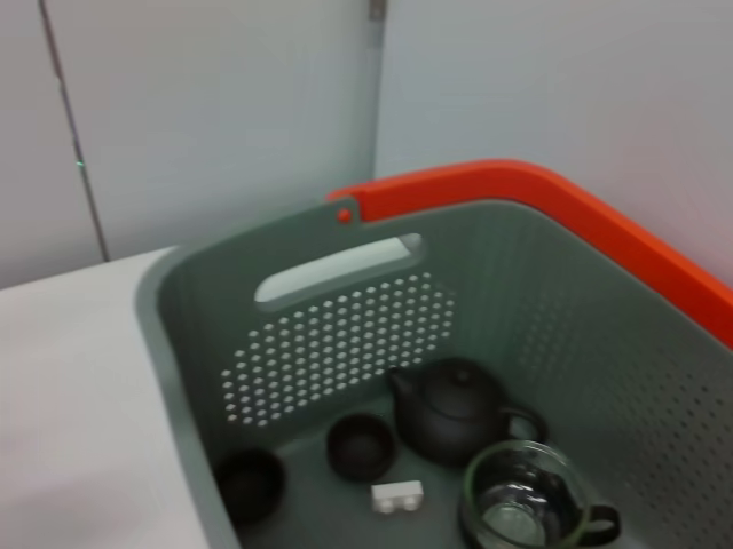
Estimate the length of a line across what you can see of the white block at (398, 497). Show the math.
True size ≈ 3.3 cm
Edge pixels: (372, 500), (423, 495)
Size in the image = sqrt((423 - 372)^2 + (500 - 495)^2) = 51 px
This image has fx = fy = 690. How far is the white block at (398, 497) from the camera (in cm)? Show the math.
Depth = focal length * true size / size in the image = 690 * 3.3 / 51 = 44.6 cm
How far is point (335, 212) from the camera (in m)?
0.39
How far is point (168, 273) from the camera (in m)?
0.33
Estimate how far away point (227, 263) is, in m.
0.36
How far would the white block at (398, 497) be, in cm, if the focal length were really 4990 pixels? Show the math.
Depth = focal length * true size / size in the image = 4990 * 3.3 / 51 = 322.9 cm
